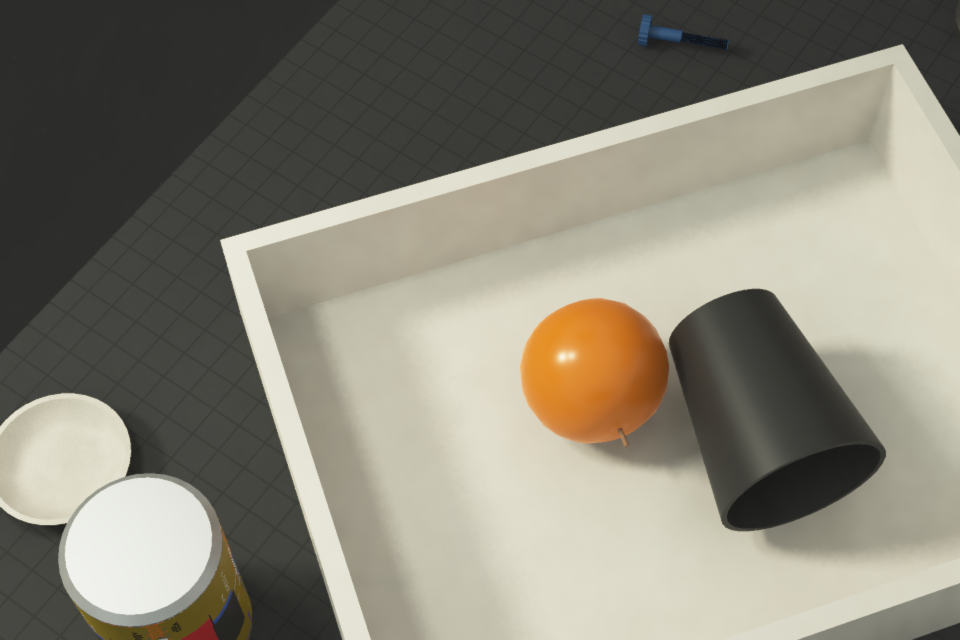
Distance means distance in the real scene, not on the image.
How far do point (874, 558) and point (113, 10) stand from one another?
77.8 centimetres

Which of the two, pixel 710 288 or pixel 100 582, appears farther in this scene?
pixel 710 288

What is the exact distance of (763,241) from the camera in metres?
0.915

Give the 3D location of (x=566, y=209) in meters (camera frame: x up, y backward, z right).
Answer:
(0.063, -0.902, 0.050)

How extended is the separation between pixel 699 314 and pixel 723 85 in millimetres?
223

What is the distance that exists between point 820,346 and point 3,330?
784 millimetres

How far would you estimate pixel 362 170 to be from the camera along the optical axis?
37.29 inches

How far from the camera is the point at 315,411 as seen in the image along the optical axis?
86.3 centimetres

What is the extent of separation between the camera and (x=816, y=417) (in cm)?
76.2

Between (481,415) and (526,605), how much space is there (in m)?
0.111

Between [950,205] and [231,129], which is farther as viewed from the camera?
[231,129]

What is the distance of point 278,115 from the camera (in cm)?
96.9

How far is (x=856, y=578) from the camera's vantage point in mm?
811

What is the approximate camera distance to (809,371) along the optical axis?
0.783m

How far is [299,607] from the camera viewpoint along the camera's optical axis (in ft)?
2.655

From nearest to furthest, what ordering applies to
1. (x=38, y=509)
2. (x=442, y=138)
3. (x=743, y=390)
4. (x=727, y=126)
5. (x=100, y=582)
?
(x=100, y=582), (x=743, y=390), (x=38, y=509), (x=727, y=126), (x=442, y=138)

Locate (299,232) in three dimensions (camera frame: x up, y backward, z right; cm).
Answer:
(4.6, -83.5, -9.6)
